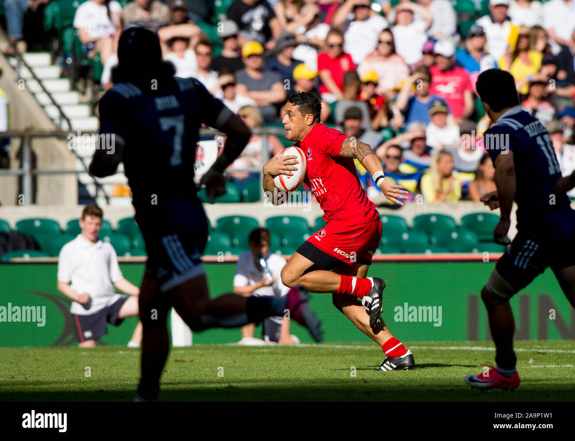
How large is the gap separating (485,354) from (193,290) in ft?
17.6

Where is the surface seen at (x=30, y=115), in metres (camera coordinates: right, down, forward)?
(-4.94, -2.02, 16.72)

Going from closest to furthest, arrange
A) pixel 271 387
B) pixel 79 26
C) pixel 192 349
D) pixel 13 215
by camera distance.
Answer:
pixel 271 387
pixel 192 349
pixel 13 215
pixel 79 26

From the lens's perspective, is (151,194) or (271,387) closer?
(151,194)

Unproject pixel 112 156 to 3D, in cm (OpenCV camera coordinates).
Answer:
(-97, -36, 480)

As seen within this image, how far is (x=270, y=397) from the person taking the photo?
572cm

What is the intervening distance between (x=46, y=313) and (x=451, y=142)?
744cm

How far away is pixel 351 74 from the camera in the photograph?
14.9 m

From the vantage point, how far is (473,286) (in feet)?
40.3

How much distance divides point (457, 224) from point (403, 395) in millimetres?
8695

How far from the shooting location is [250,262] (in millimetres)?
12148

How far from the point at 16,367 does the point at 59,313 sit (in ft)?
12.2

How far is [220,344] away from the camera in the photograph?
12.4m

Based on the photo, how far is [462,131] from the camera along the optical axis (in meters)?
15.2

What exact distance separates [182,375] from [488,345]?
16.0 ft

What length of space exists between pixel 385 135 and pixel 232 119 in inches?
403

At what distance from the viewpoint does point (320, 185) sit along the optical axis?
7.47 metres

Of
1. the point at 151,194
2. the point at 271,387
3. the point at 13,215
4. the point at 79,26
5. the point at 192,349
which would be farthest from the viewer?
the point at 79,26

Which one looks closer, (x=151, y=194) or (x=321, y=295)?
(x=151, y=194)

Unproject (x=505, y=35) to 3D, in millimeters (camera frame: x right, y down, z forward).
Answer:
(4435, -3770, 17656)

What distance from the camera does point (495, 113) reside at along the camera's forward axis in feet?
20.4

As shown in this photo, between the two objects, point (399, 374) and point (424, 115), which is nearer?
point (399, 374)

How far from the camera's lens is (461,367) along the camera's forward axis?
25.3 ft
